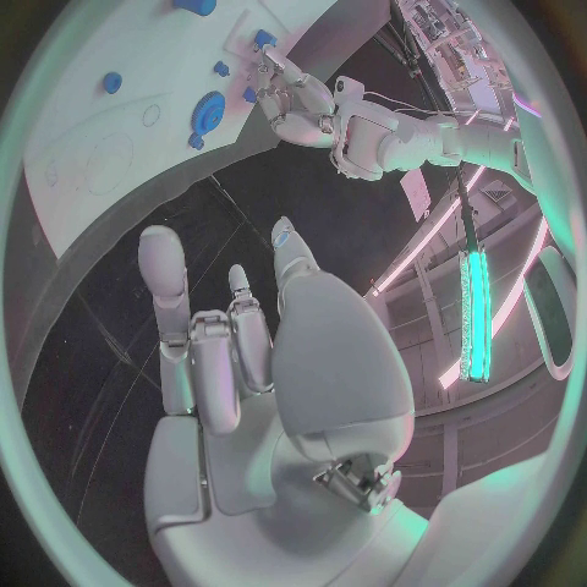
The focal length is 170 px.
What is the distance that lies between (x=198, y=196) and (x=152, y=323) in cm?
62.7

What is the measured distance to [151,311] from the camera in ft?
1.941

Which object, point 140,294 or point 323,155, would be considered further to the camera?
point 323,155

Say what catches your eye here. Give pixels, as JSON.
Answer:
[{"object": "gear", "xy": [208, 113]}]

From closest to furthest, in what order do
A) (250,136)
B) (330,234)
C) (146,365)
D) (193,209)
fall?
1. (250,136)
2. (146,365)
3. (193,209)
4. (330,234)

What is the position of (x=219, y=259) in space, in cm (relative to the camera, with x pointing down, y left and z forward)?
(-14.8, 39.1, 87.4)

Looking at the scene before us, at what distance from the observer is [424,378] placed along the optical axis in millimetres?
2079

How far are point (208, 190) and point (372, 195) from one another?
108.3 cm

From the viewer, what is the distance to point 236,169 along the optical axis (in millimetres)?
900

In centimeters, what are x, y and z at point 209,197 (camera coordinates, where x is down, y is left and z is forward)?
(-47.8, 49.7, 90.0)

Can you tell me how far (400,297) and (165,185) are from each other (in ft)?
10.063

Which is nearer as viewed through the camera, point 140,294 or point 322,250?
point 140,294

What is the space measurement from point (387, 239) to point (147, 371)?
1575 millimetres

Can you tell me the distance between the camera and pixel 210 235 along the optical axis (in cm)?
86.8

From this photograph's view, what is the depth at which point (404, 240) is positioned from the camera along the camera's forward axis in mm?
1087

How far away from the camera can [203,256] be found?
0.812 metres

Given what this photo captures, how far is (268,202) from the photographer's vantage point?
1005mm

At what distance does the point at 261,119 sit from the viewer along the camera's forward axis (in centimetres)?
35.6
